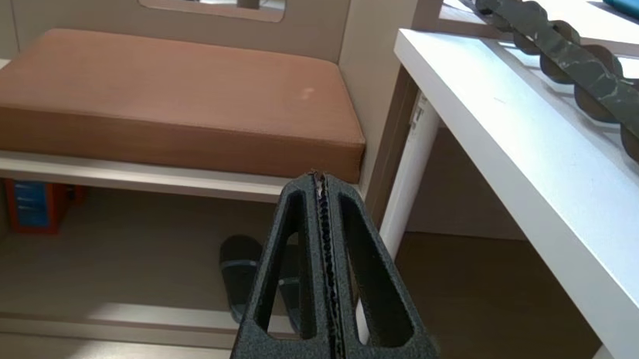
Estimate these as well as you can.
Q1. Depth check: which is nearer the camera, pixel (49,11) or pixel (39,125)? Answer in a sentence.
A1. Of pixel (49,11) and pixel (39,125), the shallower in depth is pixel (39,125).

Q2. Depth of pixel (484,195) from the viewer? Answer in a sentence.
A2. From the lens, pixel (484,195) is about 145.9 cm away.

Q3. Is pixel (200,14) less than 200 cm away from where the picture was taken?
A3. yes

Q4. which one closer to camera, pixel (192,331) or pixel (96,194)? Answer in a sentence.
A4. For pixel (192,331) versus pixel (96,194), closer to the camera is pixel (192,331).

Q5. From this vantage point, how far off is pixel (79,46)? Answer in a sentence.
A5. In camera coordinates, pixel (79,46) has a depth of 100.6 cm.

Q6. dist pixel (200,14) to pixel (39,125)? Answer in a sentence.
A6. A string stretched from pixel (200,14) to pixel (39,125) would measure 48.5 cm.

Q7. Measure pixel (49,11) to pixel (79,46), straight line. Answer in a sentence.
A7. The distance from pixel (49,11) to pixel (79,46) is 16.1 cm.

